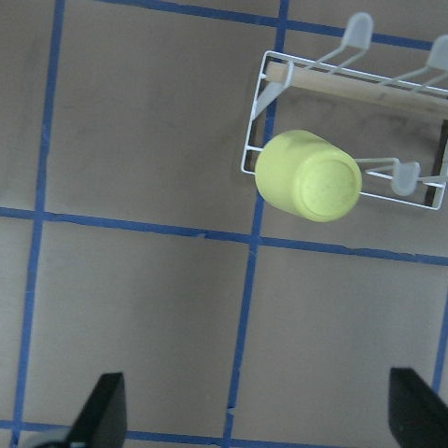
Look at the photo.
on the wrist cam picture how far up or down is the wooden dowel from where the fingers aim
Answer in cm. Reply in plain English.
Jog 14.6 cm up.
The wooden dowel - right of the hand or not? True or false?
true
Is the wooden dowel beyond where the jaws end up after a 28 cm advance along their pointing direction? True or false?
false
